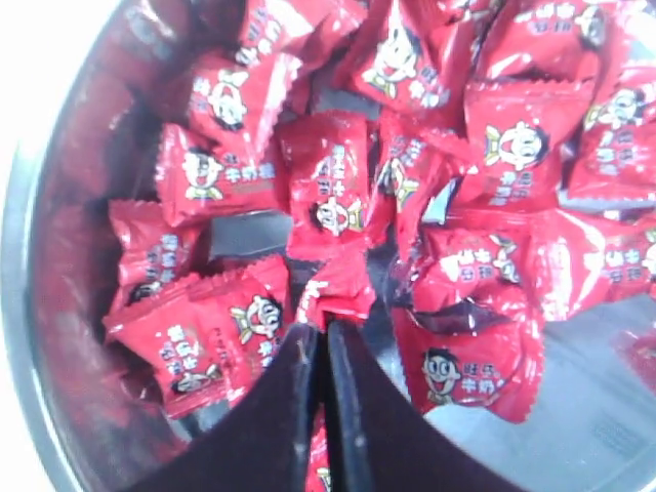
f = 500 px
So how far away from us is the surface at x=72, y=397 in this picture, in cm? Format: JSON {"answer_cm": 14.2}
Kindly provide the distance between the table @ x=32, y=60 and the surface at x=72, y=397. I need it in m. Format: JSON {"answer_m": 0.103}
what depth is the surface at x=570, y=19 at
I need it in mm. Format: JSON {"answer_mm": 129}
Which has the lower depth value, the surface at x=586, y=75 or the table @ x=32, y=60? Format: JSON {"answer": "surface at x=586, y=75"}
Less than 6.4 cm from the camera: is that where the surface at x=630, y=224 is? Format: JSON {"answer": false}
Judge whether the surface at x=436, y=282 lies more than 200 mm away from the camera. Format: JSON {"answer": false}
